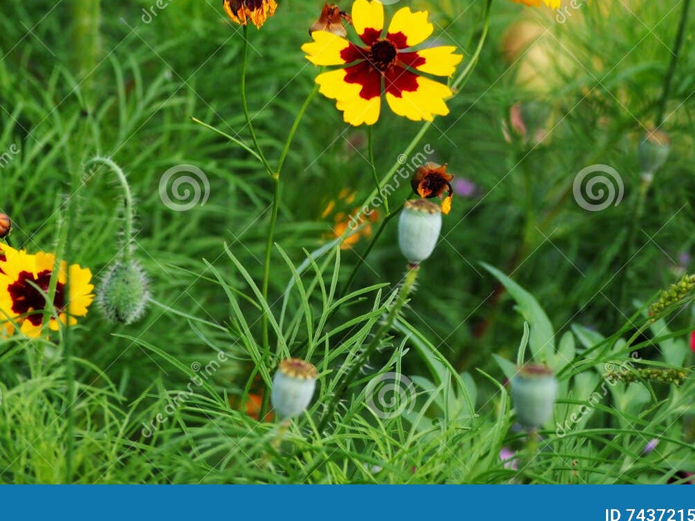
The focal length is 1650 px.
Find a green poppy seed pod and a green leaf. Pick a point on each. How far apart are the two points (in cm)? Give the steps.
Green poppy seed pod: at (418, 230), depth ≈ 40.6 cm
Green leaf: at (530, 317), depth ≈ 48.1 cm
Gap in the image plane ≈ 5.0 cm
Depth gap = 48.1 − 40.6 = 7.5 cm
Total distance = √(gap in the image plane² + depth gap²) = √(5.0² + 7.5²) = 9.0 cm
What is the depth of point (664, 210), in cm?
64.6
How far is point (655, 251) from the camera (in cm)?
63.9
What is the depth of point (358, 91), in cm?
45.3
